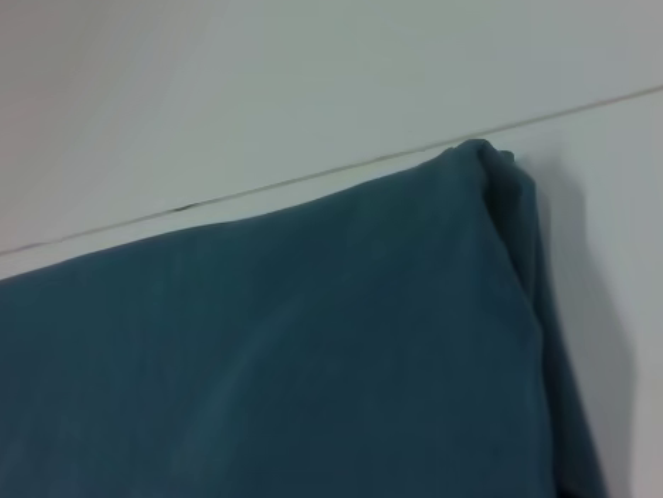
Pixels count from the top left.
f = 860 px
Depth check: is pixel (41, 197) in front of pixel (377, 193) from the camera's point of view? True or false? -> False
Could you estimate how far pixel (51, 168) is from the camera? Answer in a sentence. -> The estimated depth of pixel (51, 168) from the camera is 55.0 cm.
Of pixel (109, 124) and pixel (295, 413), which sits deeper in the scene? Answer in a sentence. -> From the camera's viewpoint, the farther of pixel (109, 124) and pixel (295, 413) is pixel (109, 124).
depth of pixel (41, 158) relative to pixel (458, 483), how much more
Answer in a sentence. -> Compared with pixel (458, 483), pixel (41, 158) is farther from the lens by 27.6 cm.
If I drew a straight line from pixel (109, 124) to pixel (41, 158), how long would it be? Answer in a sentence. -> Taking depth into account, pixel (109, 124) and pixel (41, 158) are 5.2 cm apart.
